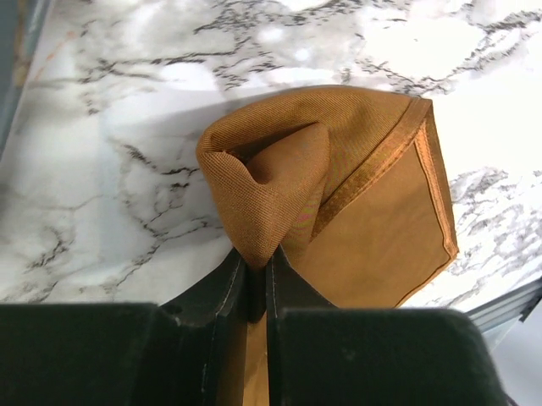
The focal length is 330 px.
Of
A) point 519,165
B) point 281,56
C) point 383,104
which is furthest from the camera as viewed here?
point 519,165

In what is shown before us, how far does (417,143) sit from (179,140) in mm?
123

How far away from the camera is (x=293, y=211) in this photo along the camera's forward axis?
0.424 ft

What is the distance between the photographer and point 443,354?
0.102 feet

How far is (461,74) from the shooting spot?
177mm

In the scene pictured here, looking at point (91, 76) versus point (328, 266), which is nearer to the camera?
point (91, 76)

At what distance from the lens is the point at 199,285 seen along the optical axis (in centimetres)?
9.4

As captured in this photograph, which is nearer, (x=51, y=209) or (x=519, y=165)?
(x=51, y=209)

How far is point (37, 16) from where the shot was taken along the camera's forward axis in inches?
2.84

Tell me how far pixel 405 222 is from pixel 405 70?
104mm

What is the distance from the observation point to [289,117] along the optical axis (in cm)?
13.3

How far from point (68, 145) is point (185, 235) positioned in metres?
0.06

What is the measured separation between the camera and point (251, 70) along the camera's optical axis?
0.401 feet

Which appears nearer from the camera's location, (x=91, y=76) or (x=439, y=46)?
(x=91, y=76)

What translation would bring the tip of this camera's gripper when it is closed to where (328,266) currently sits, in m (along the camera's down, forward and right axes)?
(0.020, 0.065, 0.042)

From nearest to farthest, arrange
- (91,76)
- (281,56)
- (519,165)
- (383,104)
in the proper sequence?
(91,76)
(281,56)
(383,104)
(519,165)

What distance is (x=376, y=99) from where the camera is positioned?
14.9cm

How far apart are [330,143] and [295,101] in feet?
0.10

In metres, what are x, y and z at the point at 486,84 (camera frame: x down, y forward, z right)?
(-0.072, 0.191, 0.124)

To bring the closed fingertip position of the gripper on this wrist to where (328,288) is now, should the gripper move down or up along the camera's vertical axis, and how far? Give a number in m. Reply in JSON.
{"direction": "down", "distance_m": 0.038}

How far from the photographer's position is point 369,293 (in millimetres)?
268

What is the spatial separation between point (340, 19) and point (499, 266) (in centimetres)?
38.0

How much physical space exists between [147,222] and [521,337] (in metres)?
0.70

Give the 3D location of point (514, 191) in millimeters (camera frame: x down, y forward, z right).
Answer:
(-14, 293, 215)

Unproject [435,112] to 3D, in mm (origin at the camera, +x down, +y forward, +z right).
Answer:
(-53, 183, 90)

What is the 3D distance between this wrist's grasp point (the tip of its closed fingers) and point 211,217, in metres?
0.03

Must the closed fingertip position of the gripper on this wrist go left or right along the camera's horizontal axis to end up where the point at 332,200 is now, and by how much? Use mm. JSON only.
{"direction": "right", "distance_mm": 37}
